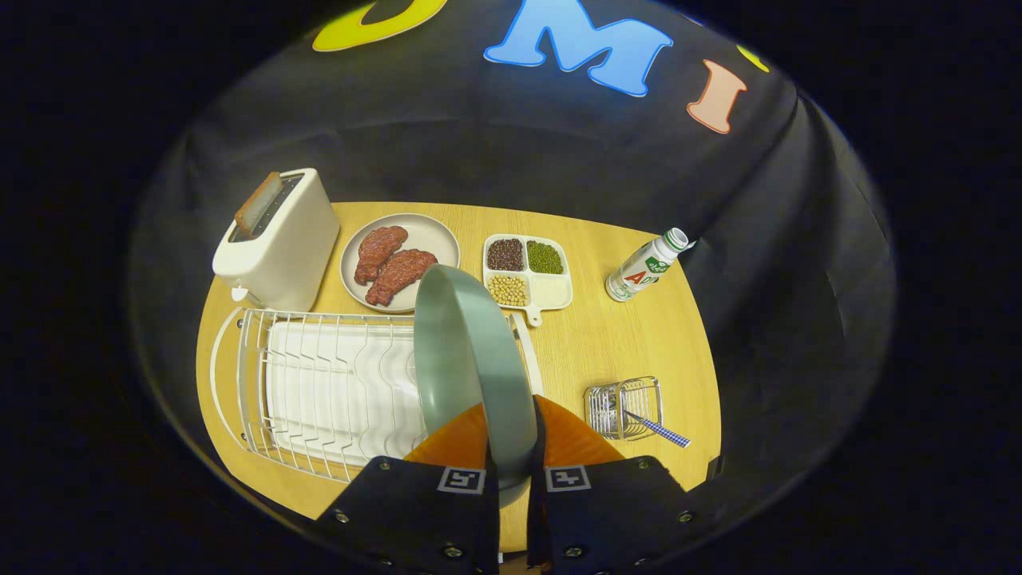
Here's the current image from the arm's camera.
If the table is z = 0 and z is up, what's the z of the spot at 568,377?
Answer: 0.0 centimetres
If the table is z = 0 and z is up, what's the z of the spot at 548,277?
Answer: 1.9 centimetres
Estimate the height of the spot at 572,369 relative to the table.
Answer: 0.0 centimetres
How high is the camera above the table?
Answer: 37.5 centimetres
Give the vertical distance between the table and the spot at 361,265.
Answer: 2.3 centimetres
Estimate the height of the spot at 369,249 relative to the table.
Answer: 2.5 centimetres
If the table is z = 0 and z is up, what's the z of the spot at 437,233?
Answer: 2.0 centimetres
